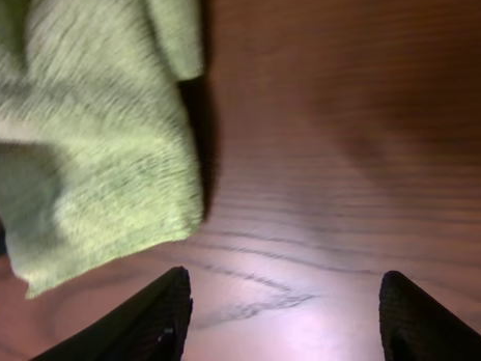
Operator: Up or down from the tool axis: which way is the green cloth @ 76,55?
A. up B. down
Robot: A
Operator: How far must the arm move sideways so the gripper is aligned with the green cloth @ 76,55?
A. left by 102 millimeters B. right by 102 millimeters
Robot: A
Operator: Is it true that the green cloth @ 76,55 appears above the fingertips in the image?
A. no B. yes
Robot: B
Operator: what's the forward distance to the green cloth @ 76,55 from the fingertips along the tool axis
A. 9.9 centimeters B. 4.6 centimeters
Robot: A
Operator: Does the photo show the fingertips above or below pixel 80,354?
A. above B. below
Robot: A
